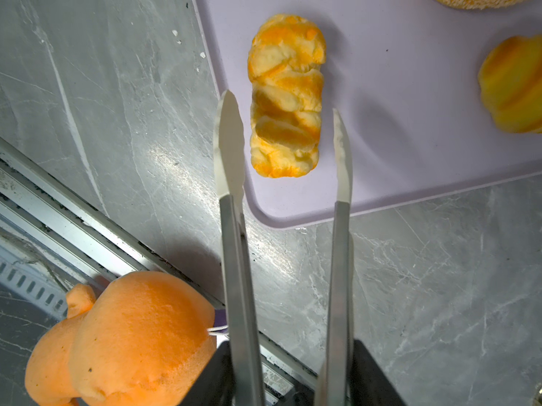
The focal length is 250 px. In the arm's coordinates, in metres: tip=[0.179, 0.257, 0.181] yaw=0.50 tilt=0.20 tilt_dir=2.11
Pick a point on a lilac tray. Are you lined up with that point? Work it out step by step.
Lilac tray: pixel (416, 152)
Going straight down, the gripper lands at: (288, 218)
Gap right in the picture ≈ 0.123 m
Gap up in the picture ≈ 0.063 m
Picture right, in the arm's axes = (cos(yaw), sin(yaw)) = (cos(0.50), sin(0.50)) = (0.878, 0.479)
Picture up, in the arm's axes = (-sin(yaw), cos(yaw)) = (-0.479, 0.878)
Move = gap right * picture right + gap up * picture up = 0.123 * (0.878, 0.479) + 0.063 * (-0.479, 0.878) = (0.078, 0.114) m
New position = tip + move = (0.179, 0.257) + (0.078, 0.114) = (0.257, 0.371) m
Length of the move = sqrt(0.078^2 + 0.114^2) = 0.138 m
Lined up (within 0.02 m)? 0.138 >= 0.02, so no
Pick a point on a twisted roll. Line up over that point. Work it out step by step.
Twisted roll: pixel (285, 95)
Going straight down, the gripper lands at: (288, 218)
Gap right in the picture ≈ -0.003 m
Gap up in the picture ≈ 0.103 m
Picture right, in the arm's axes = (cos(yaw), sin(yaw)) = (cos(0.50), sin(0.50)) = (0.878, 0.479)
Picture up, in the arm's axes = (-sin(yaw), cos(yaw)) = (-0.479, 0.878)
Move = gap right * picture right + gap up * picture up = -0.003 * (0.878, 0.479) + 0.103 * (-0.479, 0.878) = (-0.052, 0.089) m
New position = tip + move = (0.179, 0.257) + (-0.052, 0.089) = (0.127, 0.346) m
Length of the move = sqrt((-0.052)^2 + 0.089^2) = 0.103 m
Already lined up (within 0.02 m)? 0.103 >= 0.02, so no
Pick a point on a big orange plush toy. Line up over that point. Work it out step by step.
Big orange plush toy: pixel (123, 342)
Going straight down, the gripper lands at: (288, 218)
Gap right in the picture ≈ -0.129 m
Gap up in the picture ≈ -0.069 m
Picture right, in the arm's axes = (cos(yaw), sin(yaw)) = (cos(0.50), sin(0.50)) = (0.878, 0.479)
Picture up, in the arm's axes = (-sin(yaw), cos(yaw)) = (-0.479, 0.878)
Move = gap right * picture right + gap up * picture up = -0.129 * (0.878, 0.479) + (-0.069) * (-0.479, 0.878) = (-0.080, -0.122) m
New position = tip + move = (0.179, 0.257) + (-0.080, -0.122) = (0.099, 0.135) m
Length of the move = sqrt((-0.080)^2 + (-0.122)^2) = 0.146 m
Already lined up (within 0.02 m)? 0.146 >= 0.02, so no
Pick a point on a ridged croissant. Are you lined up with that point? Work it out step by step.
Ridged croissant: pixel (539, 81)
Going straight down, the gripper lands at: (288, 218)
Gap right in the picture ≈ 0.190 m
Gap up in the picture ≈ 0.114 m
Picture right, in the arm's axes = (cos(yaw), sin(yaw)) = (cos(0.50), sin(0.50)) = (0.878, 0.479)
Picture up, in the arm's axes = (-sin(yaw), cos(yaw)) = (-0.479, 0.878)
Move = gap right * picture right + gap up * picture up = 0.190 * (0.878, 0.479) + 0.114 * (-0.479, 0.878) = (0.112, 0.191) m
New position = tip + move = (0.179, 0.257) + (0.112, 0.191) = (0.291, 0.448) m
Length of the move = sqrt(0.112^2 + 0.191^2) = 0.221 m
Lined up (within 0.02 m)? 0.221 >= 0.02, so no
